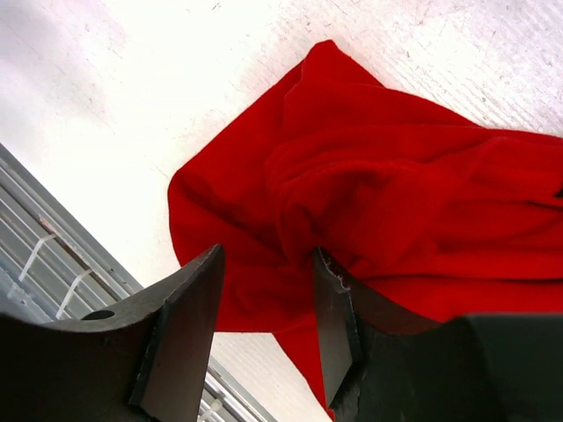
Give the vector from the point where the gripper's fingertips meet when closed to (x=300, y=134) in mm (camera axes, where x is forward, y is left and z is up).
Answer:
(23, -16, 57)

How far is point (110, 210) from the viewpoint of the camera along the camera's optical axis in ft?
0.893

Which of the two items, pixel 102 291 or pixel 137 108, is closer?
pixel 137 108

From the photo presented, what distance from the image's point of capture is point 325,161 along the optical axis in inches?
6.40

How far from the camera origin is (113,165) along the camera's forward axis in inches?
10.19

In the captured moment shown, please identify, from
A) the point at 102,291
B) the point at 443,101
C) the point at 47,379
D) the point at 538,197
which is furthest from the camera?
the point at 102,291

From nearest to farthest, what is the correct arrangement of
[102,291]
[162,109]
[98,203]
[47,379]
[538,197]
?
[47,379]
[538,197]
[162,109]
[98,203]
[102,291]

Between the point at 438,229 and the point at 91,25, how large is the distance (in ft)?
0.839

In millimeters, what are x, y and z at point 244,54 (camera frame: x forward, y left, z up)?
(205, 22, 97)

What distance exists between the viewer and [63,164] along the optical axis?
0.274 m

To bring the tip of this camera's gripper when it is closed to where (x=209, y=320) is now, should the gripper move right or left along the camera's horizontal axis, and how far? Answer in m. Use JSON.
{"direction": "left", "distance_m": 0.019}

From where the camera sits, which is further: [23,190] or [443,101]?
[23,190]

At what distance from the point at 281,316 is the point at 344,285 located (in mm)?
77

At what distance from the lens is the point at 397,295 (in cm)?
17.8

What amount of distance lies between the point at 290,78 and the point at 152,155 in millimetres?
114

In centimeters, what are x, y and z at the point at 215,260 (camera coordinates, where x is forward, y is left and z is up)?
(13.3, 2.5, -1.7)

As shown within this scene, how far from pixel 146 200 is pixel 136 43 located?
4.22 inches

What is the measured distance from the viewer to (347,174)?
0.149 m

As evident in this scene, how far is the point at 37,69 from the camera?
25.6 cm

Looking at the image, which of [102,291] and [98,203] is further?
[102,291]

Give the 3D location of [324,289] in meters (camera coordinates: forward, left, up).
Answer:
(0.114, -0.014, -0.024)

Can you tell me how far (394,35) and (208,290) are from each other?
15.9 cm

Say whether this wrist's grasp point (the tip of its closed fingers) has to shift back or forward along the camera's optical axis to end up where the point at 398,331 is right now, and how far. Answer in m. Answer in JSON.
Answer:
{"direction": "back", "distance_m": 0.084}

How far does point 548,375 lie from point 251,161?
197mm

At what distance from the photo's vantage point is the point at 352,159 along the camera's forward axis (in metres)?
0.159

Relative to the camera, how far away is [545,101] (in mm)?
167

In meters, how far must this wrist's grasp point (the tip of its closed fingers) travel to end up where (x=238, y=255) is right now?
0.068
